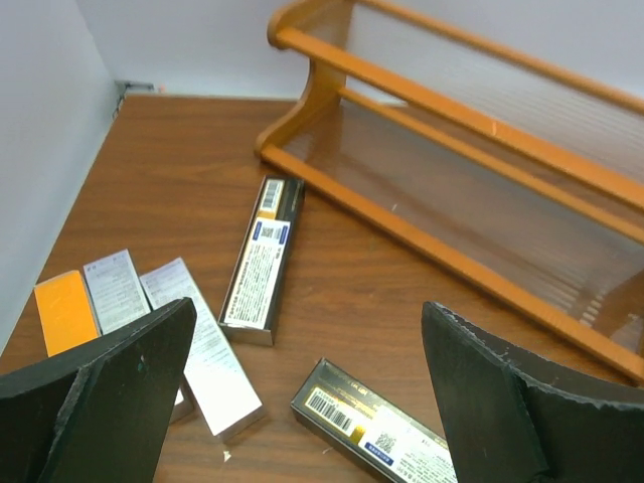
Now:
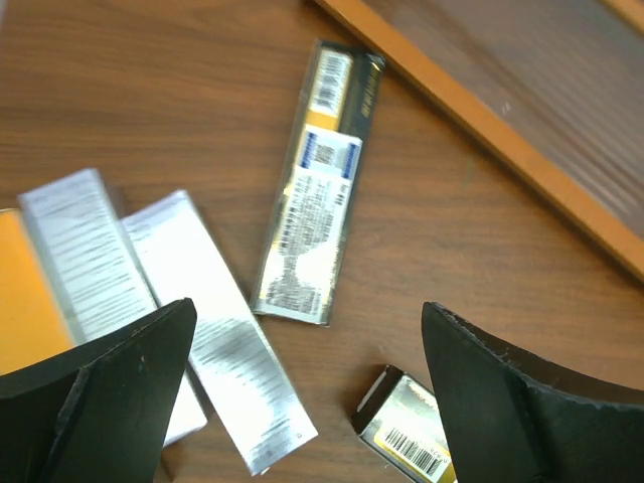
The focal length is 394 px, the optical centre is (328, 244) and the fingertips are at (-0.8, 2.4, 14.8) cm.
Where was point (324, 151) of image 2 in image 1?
[267, 230]
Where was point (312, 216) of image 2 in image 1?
[259, 266]
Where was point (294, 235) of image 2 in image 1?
[247, 277]
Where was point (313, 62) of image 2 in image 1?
[262, 187]
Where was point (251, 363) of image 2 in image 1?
[216, 357]
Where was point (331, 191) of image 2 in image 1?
[272, 252]
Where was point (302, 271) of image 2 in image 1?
[252, 297]
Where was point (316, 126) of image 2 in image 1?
[262, 217]
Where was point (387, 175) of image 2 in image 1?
[316, 251]
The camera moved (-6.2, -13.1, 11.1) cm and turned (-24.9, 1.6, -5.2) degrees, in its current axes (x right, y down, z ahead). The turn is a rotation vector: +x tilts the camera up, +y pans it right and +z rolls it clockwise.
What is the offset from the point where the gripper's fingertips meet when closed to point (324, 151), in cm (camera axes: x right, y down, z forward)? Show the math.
In image 1: (267, 230)
Lens distortion: small
Corrected for the turn = (267, 230) rotated by (24.9, -1.6, 5.2) degrees = (257, 36)
Parallax in y = 36 - 151 = -115 px
Pixels from centre = 36 - 244 = -208 px
Depth = (focal length * move down - pixels from centre * move ahead) / parallax = (394 * (-13.1) - (-208) * 11.1) / (-115) = (-5161.4 - (-2308.8)) / (-115) = -2852.6 / (-115) = 24.8 cm
Right of the camera = (x - centre x) * depth / focal length = (324 - 328) * 24.8 / 394 = -0.3 cm
Down from the camera = (y - centre y) * depth / focal length = (151 - 244) * 24.8 / 394 = -5.9 cm
From the fingertips = (right, down, depth) - fingertips = (-0.3, -5.9, 24.8) - (-0.8, 2.4, 14.8) = (0.5, -8.3, 10.0) cm
Between the fingers? no
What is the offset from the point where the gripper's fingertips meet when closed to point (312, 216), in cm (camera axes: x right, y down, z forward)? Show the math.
In image 1: (259, 266)
Lens distortion: small
Corrected for the turn = (259, 266) rotated by (24.9, -1.6, 5.2) degrees = (248, 79)
Parallax in y = 79 - 216 = -137 px
Pixels from centre = 79 - 244 = -165 px
Depth = (focal length * move down - pixels from centre * move ahead) / parallax = (394 * (-13.1) - (-165) * 11.1) / (-137) = (-5161.4 - (-1831.5)) / (-137) = -3329.9 / (-137) = 24.3 cm
Right of the camera = (x - centre x) * depth / focal length = (312 - 328) * 24.3 / 394 = -1.0 cm
Down from the camera = (y - centre y) * depth / focal length = (216 - 244) * 24.3 / 394 = -1.7 cm
From the fingertips = (right, down, depth) - fingertips = (-1.0, -1.7, 24.3) - (-0.8, 2.4, 14.8) = (-0.2, -4.1, 9.5) cm
Between the fingers? no
